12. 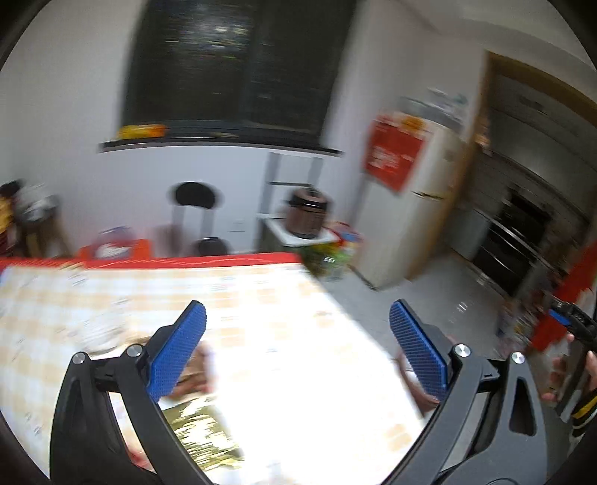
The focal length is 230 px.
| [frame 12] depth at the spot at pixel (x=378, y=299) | 1.71 metres |
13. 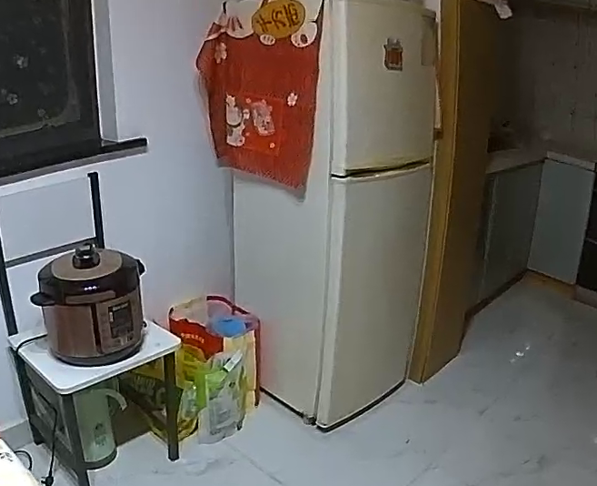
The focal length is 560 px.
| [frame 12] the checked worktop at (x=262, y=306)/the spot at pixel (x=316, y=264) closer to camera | the checked worktop at (x=262, y=306) |
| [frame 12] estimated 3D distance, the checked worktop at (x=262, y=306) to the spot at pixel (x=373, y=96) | 1.70 metres |
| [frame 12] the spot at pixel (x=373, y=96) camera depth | 1.46 metres |
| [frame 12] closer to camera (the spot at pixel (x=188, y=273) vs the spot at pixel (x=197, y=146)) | the spot at pixel (x=188, y=273) |
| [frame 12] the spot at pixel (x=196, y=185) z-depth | 0.93 metres |
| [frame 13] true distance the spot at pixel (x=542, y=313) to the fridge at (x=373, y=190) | 1.67 metres |
